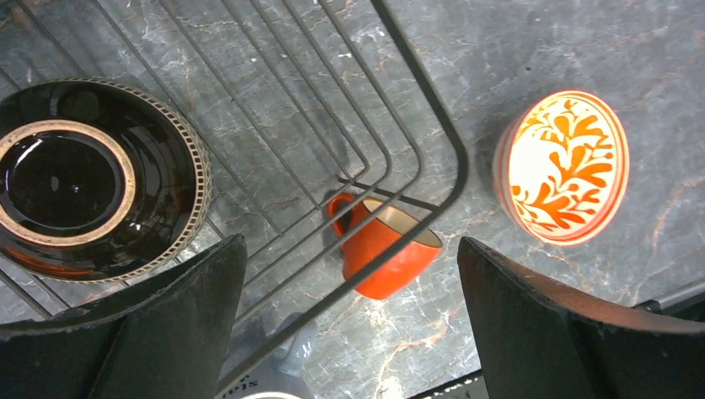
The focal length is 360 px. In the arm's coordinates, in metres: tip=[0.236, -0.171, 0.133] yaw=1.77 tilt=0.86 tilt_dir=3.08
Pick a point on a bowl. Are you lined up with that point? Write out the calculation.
Bowl: pixel (561, 155)
Going straight down, the gripper lands at: (313, 220)
Gap right in the picture ≈ 0.215 m
Gap up in the picture ≈ 0.047 m
Picture right, in the arm's axes = (cos(yaw), sin(yaw)) = (cos(1.77), sin(1.77)) = (-0.198, 0.980)
Picture up, in the arm's axes = (-sin(yaw), cos(yaw)) = (-0.980, -0.198)
Move = gap right × picture right + gap up × picture up = 0.215 × (-0.198, 0.980) + 0.047 × (-0.980, -0.198) = (-0.089, 0.201) m
New position = tip + move = (0.236, -0.171) + (-0.089, 0.201) = (0.147, 0.030) m
Distance to move = √((-0.089)² + 0.201²) = 0.220 m
Lined up (within 0.02 m)? 0.220 ≥ 0.02, so no
